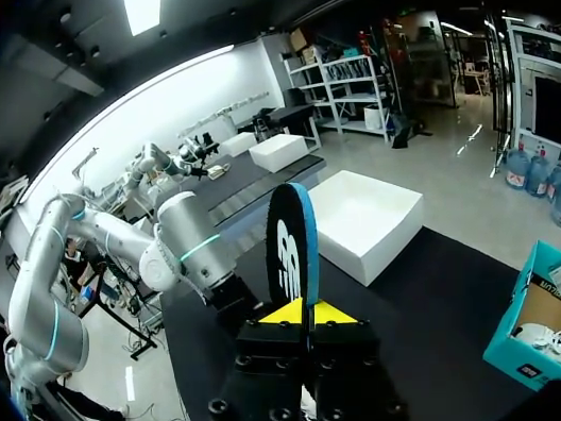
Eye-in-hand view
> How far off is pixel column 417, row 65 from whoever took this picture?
379.2 cm
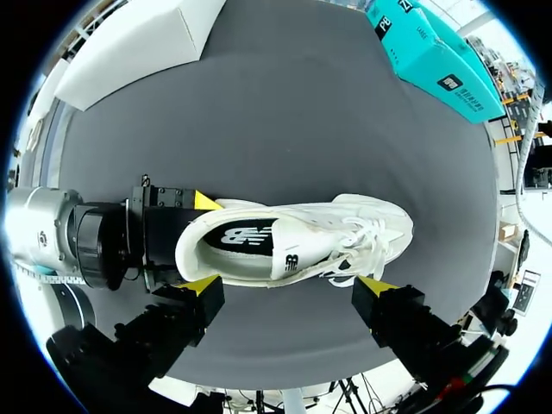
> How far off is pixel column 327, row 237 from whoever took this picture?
14.7 cm
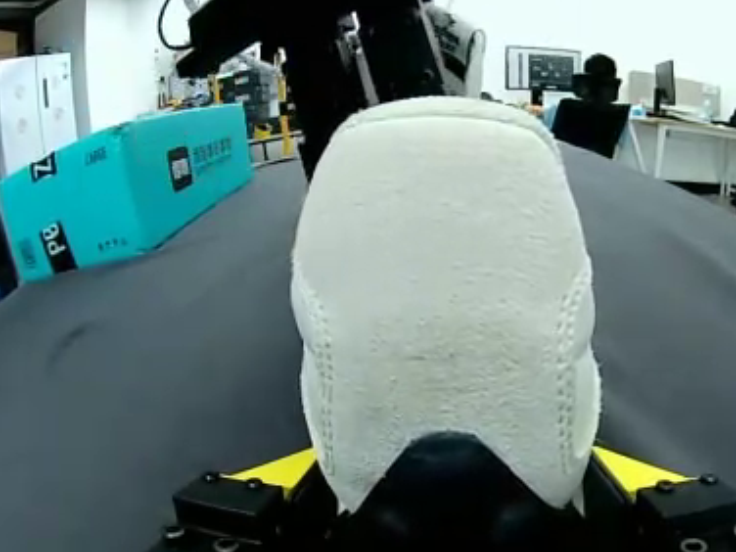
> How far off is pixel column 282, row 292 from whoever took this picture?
29.3 cm
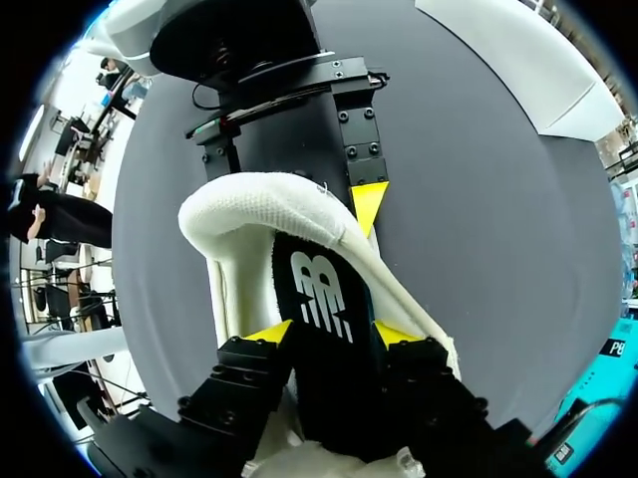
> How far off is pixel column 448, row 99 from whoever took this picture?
15.8 cm
